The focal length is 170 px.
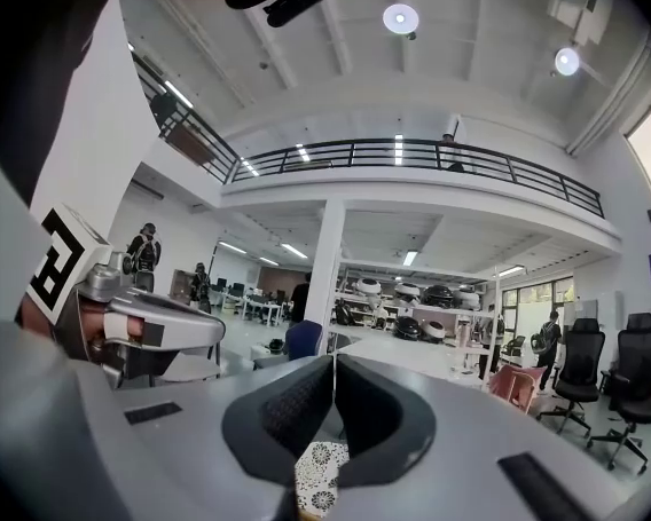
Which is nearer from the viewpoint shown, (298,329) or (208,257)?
(298,329)

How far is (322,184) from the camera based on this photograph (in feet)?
7.081

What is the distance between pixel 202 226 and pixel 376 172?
3738 millimetres

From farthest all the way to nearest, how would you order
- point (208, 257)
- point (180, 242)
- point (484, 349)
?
1. point (208, 257)
2. point (180, 242)
3. point (484, 349)

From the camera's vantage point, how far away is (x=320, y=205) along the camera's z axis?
223.5 cm

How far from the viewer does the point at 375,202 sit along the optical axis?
1.942m

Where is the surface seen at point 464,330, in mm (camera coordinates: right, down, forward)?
(1468, 731, 1426)

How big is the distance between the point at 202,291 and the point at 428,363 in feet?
12.714

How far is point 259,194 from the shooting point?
247.6 centimetres

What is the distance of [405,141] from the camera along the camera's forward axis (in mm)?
2129

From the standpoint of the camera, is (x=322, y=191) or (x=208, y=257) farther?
(x=208, y=257)

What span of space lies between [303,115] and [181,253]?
377.6cm

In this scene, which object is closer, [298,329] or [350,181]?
[298,329]

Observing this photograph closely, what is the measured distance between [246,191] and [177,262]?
2188 millimetres

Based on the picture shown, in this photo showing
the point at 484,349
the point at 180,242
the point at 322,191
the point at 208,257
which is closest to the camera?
the point at 484,349

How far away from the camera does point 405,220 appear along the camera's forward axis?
2578mm

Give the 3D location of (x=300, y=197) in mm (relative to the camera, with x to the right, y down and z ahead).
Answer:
(-329, -832, 2221)

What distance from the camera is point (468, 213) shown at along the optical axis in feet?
5.341

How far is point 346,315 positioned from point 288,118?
3.975m

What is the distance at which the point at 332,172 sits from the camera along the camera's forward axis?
6.763 ft

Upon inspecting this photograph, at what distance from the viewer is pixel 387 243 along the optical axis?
137.65 inches

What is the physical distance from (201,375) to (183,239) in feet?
11.023

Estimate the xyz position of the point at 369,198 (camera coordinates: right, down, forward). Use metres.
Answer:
(0.508, -0.728, 1.929)
